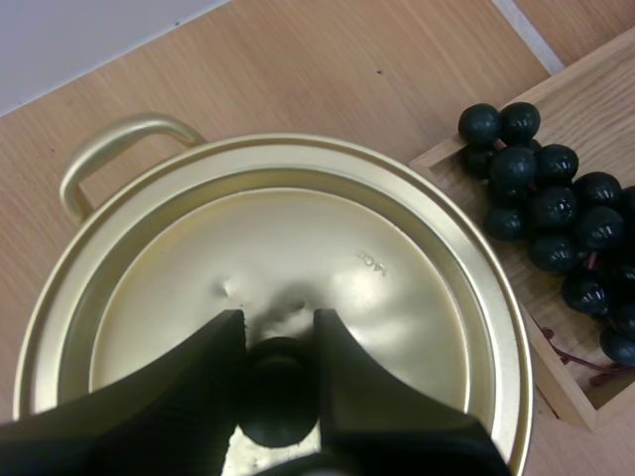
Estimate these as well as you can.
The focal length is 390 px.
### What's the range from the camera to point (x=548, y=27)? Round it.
I'd say 25 centimetres.

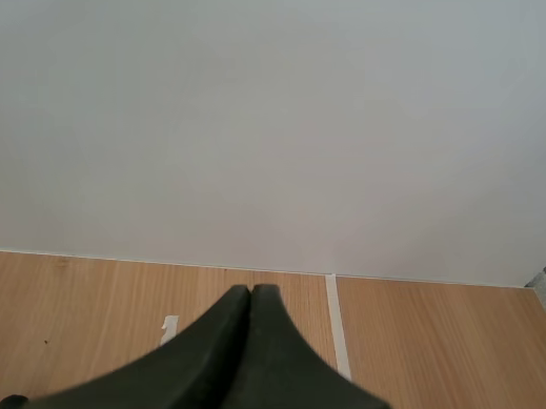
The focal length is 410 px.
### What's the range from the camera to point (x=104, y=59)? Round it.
I'd say 27 centimetres.

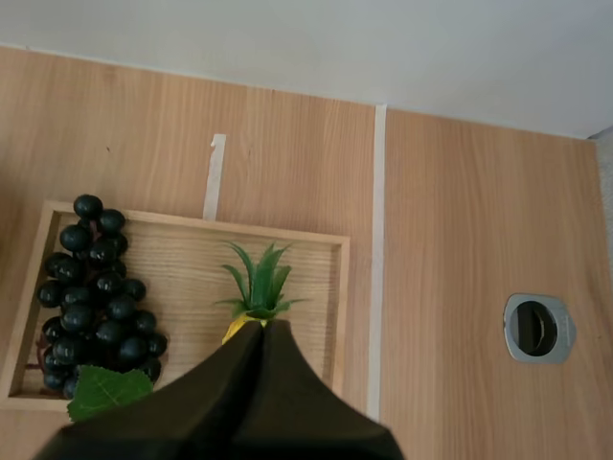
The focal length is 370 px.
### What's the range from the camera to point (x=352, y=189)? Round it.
I'd say 38 centimetres.

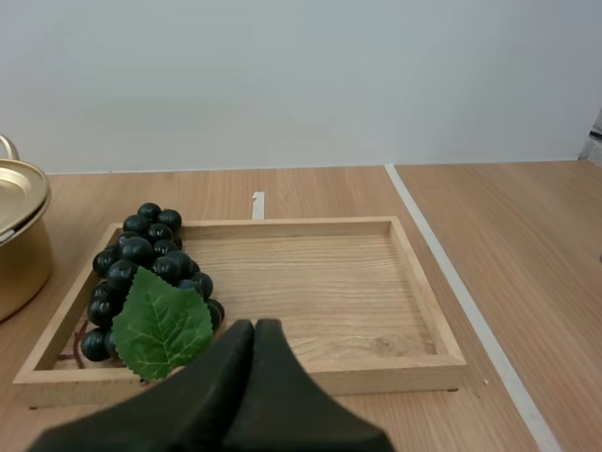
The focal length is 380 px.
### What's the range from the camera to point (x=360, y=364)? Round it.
I'd say 23 centimetres.

